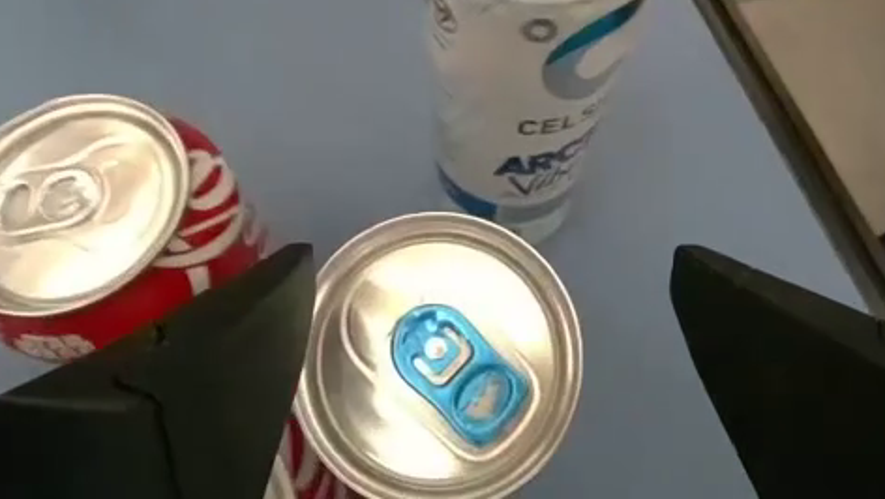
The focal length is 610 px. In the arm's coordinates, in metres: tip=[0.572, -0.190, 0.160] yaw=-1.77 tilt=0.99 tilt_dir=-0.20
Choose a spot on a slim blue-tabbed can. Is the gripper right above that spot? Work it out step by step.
Slim blue-tabbed can: pixel (437, 344)
Spot straight below the gripper: (490, 306)
Gap right in the picture ≈ -0.011 m
Gap up in the picture ≈ -0.007 m
Picture right, in the arm's axes = (cos(yaw), sin(yaw)) = (cos(-1.77), sin(-1.77)) = (-0.198, -0.980)
Picture up, in the arm's axes = (-sin(yaw), cos(yaw)) = (0.980, -0.198)
Move = gap right × picture right + gap up × picture up = -0.011 × (-0.198, -0.980) + (-0.007) × (0.980, -0.198) = (-0.005, 0.012) m
Goal = tip + move = (0.572, -0.190) + (-0.005, 0.012) = (0.567, -0.178) m
Length of the move = √((-0.005)² + 0.012²) = 0.013 m
Lined up (within 0.02 m)? 0.013 < 0.02, so yes
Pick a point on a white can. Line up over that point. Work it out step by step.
White can: pixel (537, 19)
Spot straight below the gripper: (490, 306)
Gap right in the picture ≈ 0.013 m
Gap up in the picture ≈ 0.059 m
Picture right, in the arm's axes = (cos(yaw), sin(yaw)) = (cos(-1.77), sin(-1.77)) = (-0.198, -0.980)
Picture up, in the arm's axes = (-sin(yaw), cos(yaw)) = (0.980, -0.198)
Move = gap right × picture right + gap up × picture up = 0.013 × (-0.198, -0.980) + 0.059 × (0.980, -0.198) = (0.055, -0.024) m
Goal = tip + move = (0.572, -0.190) + (0.055, -0.024) = (0.627, -0.214) m
Length of the move = √(0.055² + (-0.024)²) = 0.060 m
Lined up before moving (within 0.02 m)? 0.060 ≥ 0.02, so no
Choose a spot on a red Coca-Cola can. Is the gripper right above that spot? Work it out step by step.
Red Coca-Cola can: pixel (79, 226)
Spot straight below the gripper: (490, 306)
Gap right in the picture ≈ -0.087 m
Gap up in the picture ≈ 0.018 m
Picture right, in the arm's axes = (cos(yaw), sin(yaw)) = (cos(-1.77), sin(-1.77)) = (-0.198, -0.980)
Picture up, in the arm's axes = (-sin(yaw), cos(yaw)) = (0.980, -0.198)
Move = gap right × picture right + gap up × picture up = -0.087 × (-0.198, -0.980) + 0.018 × (0.980, -0.198) = (0.035, 0.082) m
Goal = tip + move = (0.572, -0.190) + (0.035, 0.082) = (0.607, -0.108) m
Length of the move = √(0.035² + 0.082²) = 0.089 m
Lined up (within 0.02 m)? 0.089 ≥ 0.02, so no
